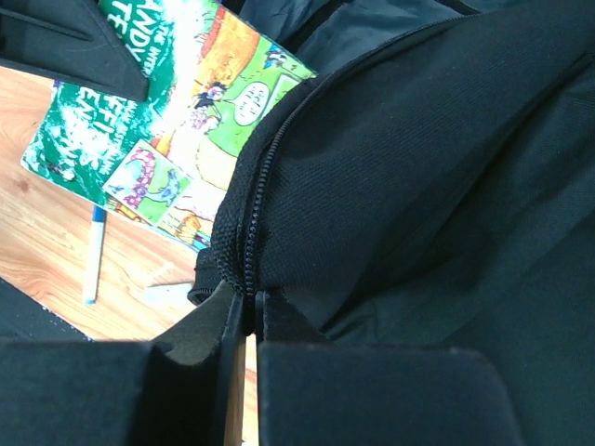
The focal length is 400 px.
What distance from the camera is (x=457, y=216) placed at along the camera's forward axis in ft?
0.866

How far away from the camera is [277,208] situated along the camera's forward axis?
121 mm

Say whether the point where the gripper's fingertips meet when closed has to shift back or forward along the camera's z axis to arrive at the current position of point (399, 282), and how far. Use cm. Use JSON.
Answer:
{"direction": "forward", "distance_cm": 12.2}

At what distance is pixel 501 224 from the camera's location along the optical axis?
264 mm

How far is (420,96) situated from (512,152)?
0.402ft

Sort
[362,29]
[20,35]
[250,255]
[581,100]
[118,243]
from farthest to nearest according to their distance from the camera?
[118,243], [362,29], [581,100], [20,35], [250,255]

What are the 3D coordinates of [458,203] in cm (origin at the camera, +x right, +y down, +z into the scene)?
(10.0, -1.2, 25.5)

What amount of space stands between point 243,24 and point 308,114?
0.086m

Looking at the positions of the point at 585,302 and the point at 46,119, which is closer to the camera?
the point at 46,119

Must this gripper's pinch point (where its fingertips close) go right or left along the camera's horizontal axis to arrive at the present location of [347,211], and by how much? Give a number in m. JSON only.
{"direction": "right", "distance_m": 0.032}

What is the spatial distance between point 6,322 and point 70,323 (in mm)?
93

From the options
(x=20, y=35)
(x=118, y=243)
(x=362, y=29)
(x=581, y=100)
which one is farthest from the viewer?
(x=118, y=243)

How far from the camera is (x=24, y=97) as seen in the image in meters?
0.455

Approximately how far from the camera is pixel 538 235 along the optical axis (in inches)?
10.23

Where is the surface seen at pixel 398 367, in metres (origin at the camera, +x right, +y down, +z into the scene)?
(0.008, 0.012, 0.033)

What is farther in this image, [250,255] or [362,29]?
[362,29]

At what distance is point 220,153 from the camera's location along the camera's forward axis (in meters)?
0.217

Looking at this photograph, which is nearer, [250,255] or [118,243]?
[250,255]

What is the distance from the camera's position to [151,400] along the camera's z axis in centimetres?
3.7

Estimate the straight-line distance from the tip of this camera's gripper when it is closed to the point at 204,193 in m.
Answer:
0.090

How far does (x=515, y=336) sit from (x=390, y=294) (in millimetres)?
92

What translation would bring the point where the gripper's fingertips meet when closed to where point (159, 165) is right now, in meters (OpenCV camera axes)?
(-0.061, -0.051, 0.070)

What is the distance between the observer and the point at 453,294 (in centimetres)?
27.0

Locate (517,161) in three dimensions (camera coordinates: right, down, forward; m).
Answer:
(0.134, -0.038, 0.252)

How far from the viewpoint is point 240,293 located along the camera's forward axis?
0.110 meters

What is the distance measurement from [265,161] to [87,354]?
10.0 cm

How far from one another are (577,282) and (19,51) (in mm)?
356
